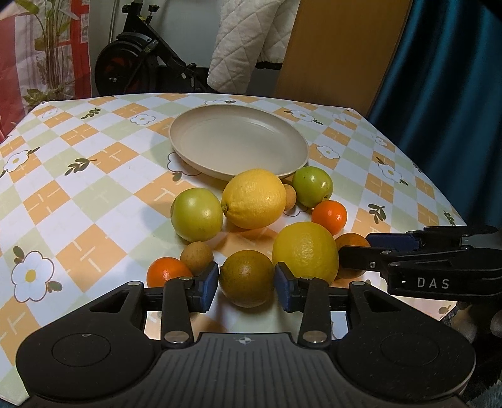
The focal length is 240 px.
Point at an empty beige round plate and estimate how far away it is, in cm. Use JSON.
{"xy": [188, 126], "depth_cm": 32.9}
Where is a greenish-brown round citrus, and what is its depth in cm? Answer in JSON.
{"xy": [246, 278], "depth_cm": 14.8}
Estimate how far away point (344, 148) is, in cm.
40.8
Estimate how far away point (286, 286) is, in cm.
11.3
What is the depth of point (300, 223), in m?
0.19
